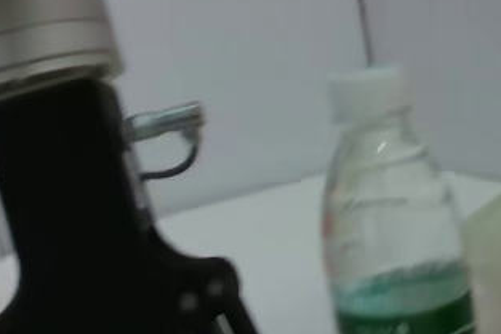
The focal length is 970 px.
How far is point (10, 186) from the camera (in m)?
0.317
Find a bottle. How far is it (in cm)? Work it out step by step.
Location: (394, 256)
Edges: (331, 293), (468, 271)
Apparent size = sqrt((468 - 331)**2 + (293 - 271)**2) = 139 px
Real size ~ 5.6 cm
Depth = focal length * real size / apparent size = 970 * 5.6 / 139 = 39.1 cm
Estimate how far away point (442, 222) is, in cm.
38.6
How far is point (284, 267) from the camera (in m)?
0.729
